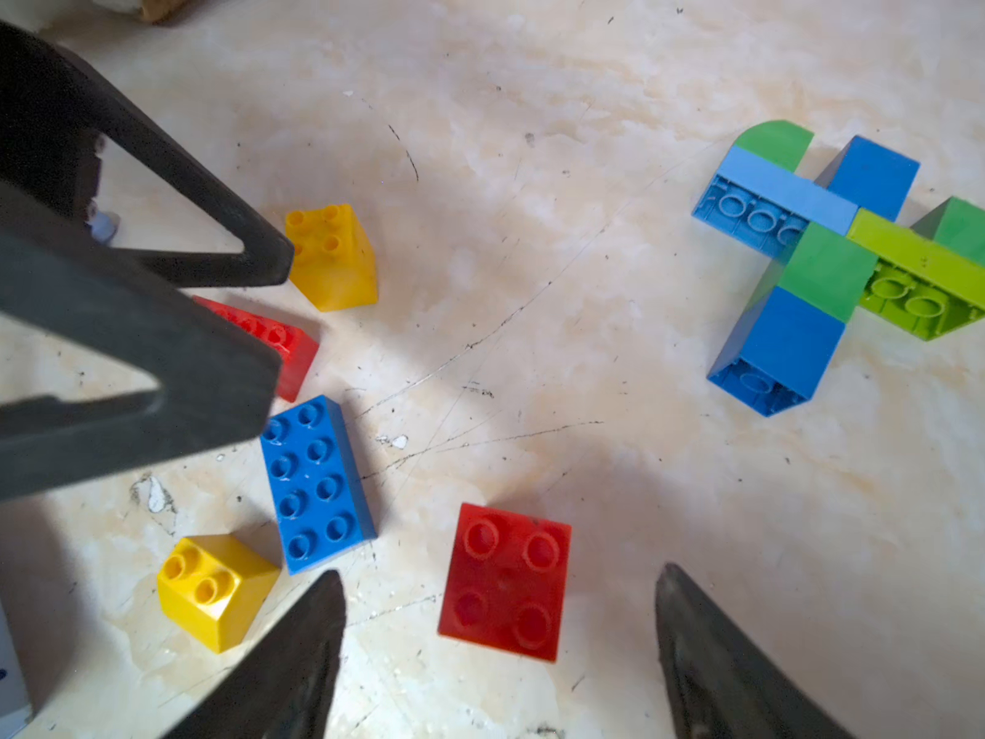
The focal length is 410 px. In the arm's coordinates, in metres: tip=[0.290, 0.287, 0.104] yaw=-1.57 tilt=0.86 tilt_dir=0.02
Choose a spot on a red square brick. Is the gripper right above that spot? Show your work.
Red square brick: pixel (504, 578)
Spot straight below the gripper: (494, 593)
Gap right in the picture ≈ 0.003 m
Gap up in the picture ≈ 0.004 m
Picture right, in the arm's axes = (cos(yaw), sin(yaw)) = (cos(-1.57), sin(-1.57)) = (0.001, -1.000)
Picture up, in the arm's axes = (-sin(yaw), cos(yaw)) = (1.000, 0.001)
Move = gap right · picture right + gap up · picture up = 0.003 · (0.001, -1.000) + 0.004 · (1.000, 0.001) = (0.004, -0.003) m
New position = tip + move = (0.290, 0.287) + (0.004, -0.003) = (0.294, 0.284) m
Length of the move = √(0.004² + (-0.003)²) = 0.005 m
Lined up (within 0.02 m)? 0.005 < 0.02, so yes
